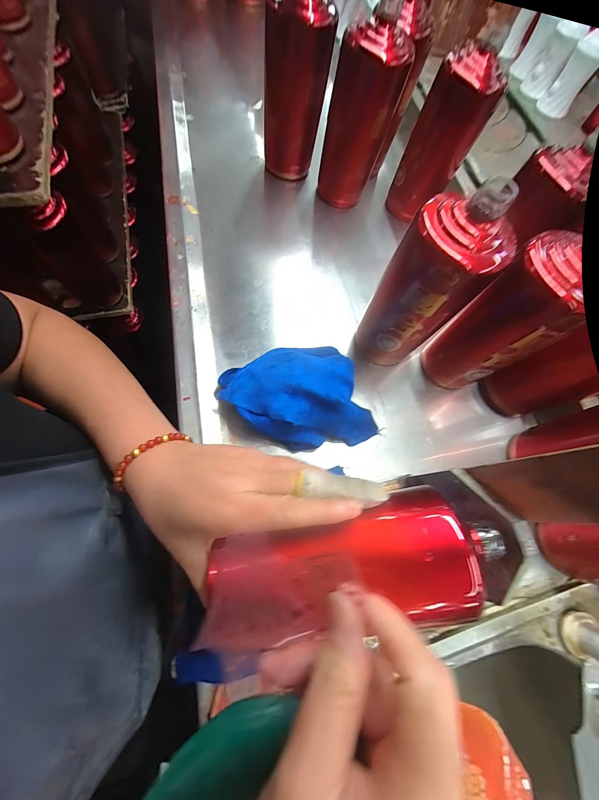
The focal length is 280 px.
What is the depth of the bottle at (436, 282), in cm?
27.7
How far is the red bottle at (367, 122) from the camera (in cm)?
39.2
